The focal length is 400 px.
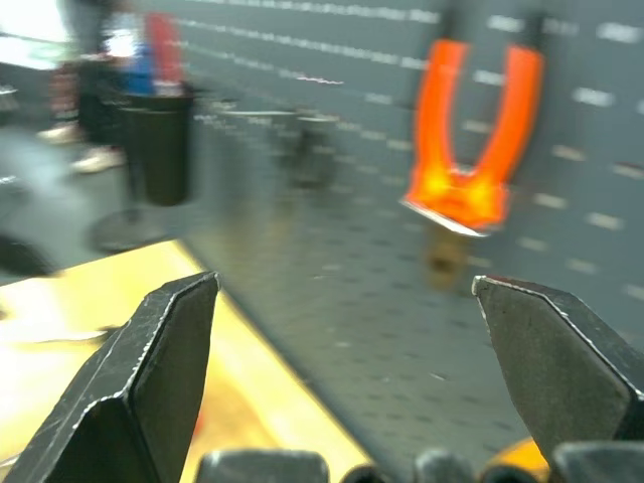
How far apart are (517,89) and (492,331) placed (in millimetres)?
117

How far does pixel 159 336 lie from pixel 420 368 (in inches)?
9.85

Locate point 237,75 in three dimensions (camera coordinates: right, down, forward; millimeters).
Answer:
(-79, -158, 381)

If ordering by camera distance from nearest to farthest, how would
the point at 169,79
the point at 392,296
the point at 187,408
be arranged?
the point at 187,408 < the point at 392,296 < the point at 169,79

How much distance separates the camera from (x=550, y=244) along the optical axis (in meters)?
0.196

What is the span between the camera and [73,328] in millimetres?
469

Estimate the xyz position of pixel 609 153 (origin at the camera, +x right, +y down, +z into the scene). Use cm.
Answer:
(12.4, -3.7, 16.8)

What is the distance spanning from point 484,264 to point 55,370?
1.443 feet

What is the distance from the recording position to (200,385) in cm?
8.4

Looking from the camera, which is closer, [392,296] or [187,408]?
[187,408]

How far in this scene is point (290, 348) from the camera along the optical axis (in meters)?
0.431

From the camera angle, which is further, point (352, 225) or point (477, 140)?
point (352, 225)

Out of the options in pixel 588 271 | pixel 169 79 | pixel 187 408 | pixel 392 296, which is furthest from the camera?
pixel 169 79

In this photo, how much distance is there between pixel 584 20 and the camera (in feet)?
0.537

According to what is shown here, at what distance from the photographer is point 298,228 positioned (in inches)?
14.23

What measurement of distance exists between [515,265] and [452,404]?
11.5 centimetres

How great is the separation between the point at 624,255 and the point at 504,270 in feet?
0.180

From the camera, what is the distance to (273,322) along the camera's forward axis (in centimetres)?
45.0

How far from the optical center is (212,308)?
10.1 cm

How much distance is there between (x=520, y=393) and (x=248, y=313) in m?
0.436

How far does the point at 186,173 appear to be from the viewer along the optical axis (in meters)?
0.387

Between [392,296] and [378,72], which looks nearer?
[378,72]

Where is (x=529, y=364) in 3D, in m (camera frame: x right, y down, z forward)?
(0.044, 0.026, 0.083)
